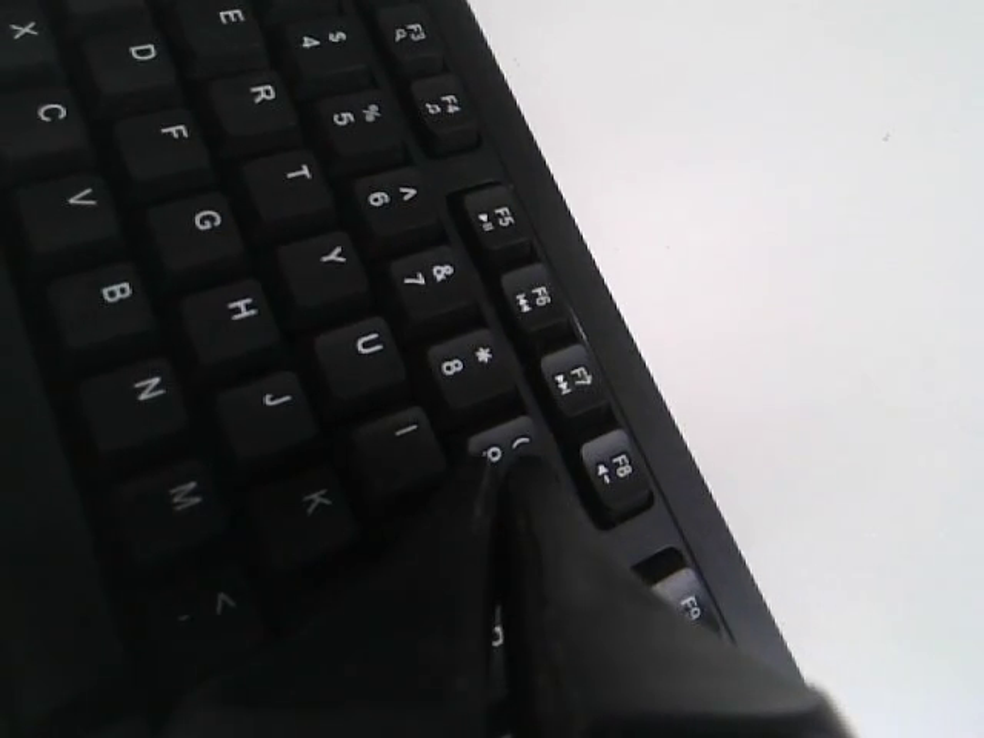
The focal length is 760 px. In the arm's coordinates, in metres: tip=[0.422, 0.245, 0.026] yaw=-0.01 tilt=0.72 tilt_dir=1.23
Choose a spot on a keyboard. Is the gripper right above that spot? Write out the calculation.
Keyboard: at (302, 283)
Going straight down, the gripper lands at: (469, 554)
Offset right in the picture: about -0.033 m
Offset up in the picture: about 0.049 m
Picture right, in the arm's axes = (cos(yaw), sin(yaw)) = (cos(-0.01), sin(-0.01)) = (1.000, -0.010)
Picture up, in the arm's axes = (-sin(yaw), cos(yaw)) = (0.010, 1.000)
Move = offset right * picture right + offset up * picture up = -0.033 * (1.000, -0.010) + 0.049 * (0.010, 1.000) = (-0.033, 0.049) m
New position = tip + move = (0.422, 0.245) + (-0.033, 0.049) = (0.389, 0.294) m
Distance to move = sqrt((-0.033)^2 + 0.049^2) = 0.059 m
Lined up (within 0.02 m)? 0.059 >= 0.02, so no
